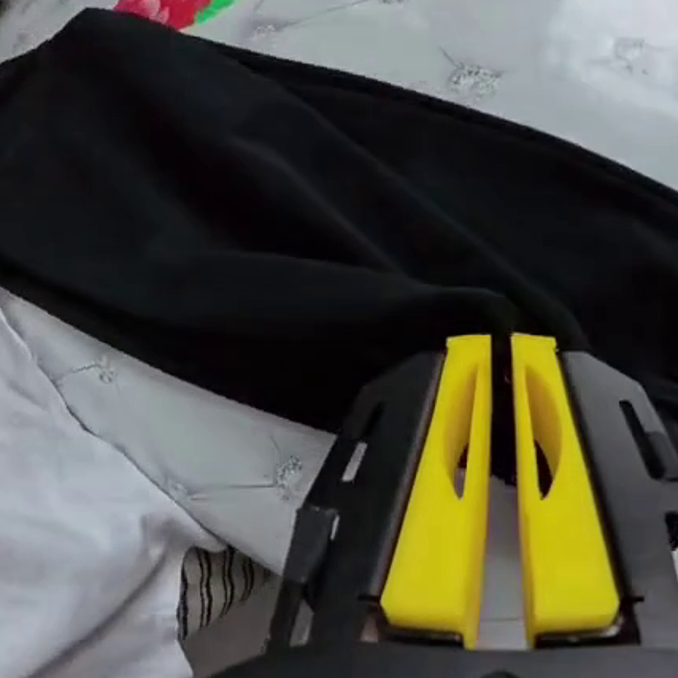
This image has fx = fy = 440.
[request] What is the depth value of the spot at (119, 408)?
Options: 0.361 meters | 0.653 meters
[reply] 0.361 meters
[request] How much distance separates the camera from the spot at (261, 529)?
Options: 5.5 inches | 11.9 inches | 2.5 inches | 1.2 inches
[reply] 11.9 inches
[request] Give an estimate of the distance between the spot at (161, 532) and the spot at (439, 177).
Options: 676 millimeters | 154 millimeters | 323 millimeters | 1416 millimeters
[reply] 323 millimeters
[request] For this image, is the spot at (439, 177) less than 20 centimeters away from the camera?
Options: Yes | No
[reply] No
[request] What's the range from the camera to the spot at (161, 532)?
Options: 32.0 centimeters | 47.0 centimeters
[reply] 32.0 centimeters
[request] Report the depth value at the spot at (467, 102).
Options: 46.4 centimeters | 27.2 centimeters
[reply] 27.2 centimeters
